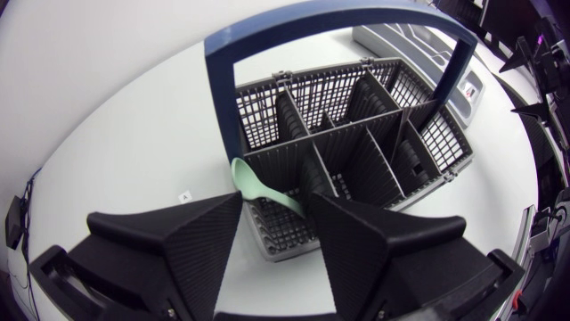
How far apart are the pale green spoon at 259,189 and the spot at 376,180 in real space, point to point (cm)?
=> 10.3 cm.
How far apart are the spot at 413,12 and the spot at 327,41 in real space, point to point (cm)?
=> 40.5 cm.
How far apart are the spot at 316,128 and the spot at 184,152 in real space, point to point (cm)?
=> 19.7 cm.
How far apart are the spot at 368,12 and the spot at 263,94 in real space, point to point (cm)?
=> 13.9 cm.
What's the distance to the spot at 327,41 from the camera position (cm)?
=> 42.4 cm.
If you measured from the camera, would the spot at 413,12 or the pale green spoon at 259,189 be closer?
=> The spot at 413,12.
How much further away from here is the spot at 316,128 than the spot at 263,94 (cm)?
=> 6.6 cm.
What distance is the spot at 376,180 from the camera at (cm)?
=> 16.2 cm.
